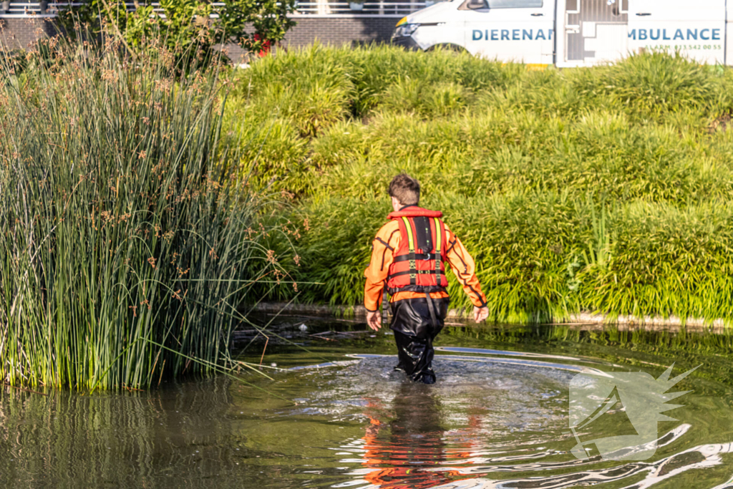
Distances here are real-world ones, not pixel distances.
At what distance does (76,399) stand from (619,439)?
3575 millimetres

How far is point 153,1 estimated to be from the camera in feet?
155

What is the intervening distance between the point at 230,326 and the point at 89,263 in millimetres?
1685

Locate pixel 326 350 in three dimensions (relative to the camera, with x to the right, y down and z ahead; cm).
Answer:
(-34, 91, 1473)

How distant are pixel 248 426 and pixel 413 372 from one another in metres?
2.17

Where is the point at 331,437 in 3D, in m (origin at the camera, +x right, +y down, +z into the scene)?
(-0.21, 1.15, 10.12)

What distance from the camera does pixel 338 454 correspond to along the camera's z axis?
953cm

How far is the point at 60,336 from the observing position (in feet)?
37.0

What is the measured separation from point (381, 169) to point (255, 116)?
2816 mm

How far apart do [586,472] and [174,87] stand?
462 cm

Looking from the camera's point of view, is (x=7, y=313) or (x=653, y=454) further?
(x=7, y=313)

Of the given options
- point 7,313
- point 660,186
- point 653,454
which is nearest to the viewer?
point 653,454

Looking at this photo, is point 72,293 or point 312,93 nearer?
point 72,293

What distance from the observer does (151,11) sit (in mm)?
22969

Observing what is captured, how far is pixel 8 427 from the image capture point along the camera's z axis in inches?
403

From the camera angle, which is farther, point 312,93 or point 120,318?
point 312,93

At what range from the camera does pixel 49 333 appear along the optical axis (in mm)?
11227

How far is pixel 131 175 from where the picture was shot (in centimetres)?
1120

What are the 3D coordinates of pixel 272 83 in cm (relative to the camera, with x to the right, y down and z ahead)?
(-148, -254, 2686)

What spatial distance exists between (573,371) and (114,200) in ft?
13.4

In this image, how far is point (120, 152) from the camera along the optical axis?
11180 mm

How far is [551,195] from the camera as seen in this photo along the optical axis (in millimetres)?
19594

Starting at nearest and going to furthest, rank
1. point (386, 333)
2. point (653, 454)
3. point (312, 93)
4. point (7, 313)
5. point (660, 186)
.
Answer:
point (653, 454) → point (7, 313) → point (386, 333) → point (660, 186) → point (312, 93)
